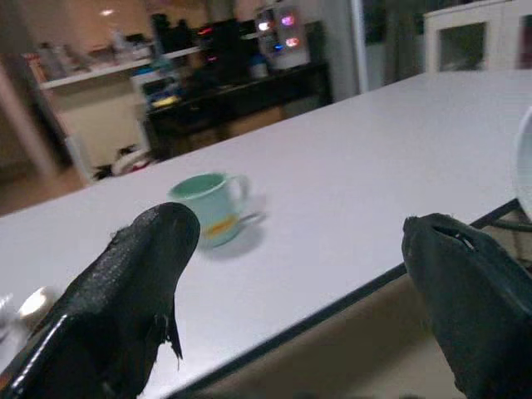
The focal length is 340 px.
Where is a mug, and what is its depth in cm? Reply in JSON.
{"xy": [209, 208], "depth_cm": 39.2}
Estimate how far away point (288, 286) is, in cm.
33.1
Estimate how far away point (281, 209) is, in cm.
46.8
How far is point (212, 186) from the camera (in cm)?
44.9
